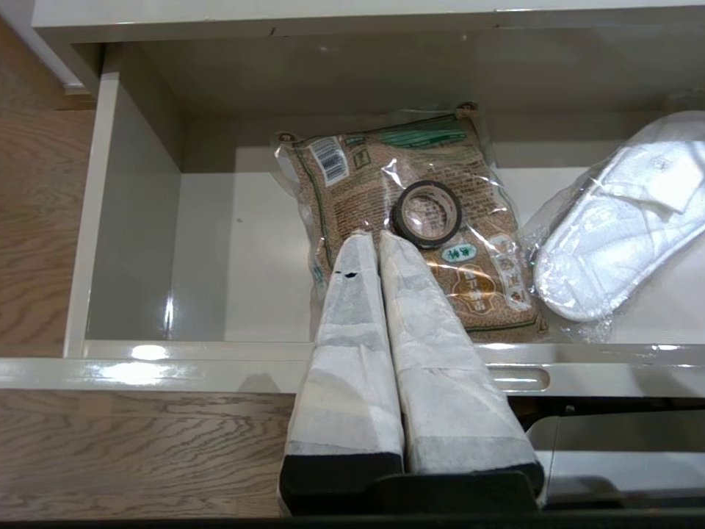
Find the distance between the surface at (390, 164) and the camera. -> 0.509 m.
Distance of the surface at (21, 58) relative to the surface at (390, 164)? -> 0.970 m.
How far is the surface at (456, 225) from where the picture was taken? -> 0.485 m.
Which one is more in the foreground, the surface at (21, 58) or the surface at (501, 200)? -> The surface at (501, 200).
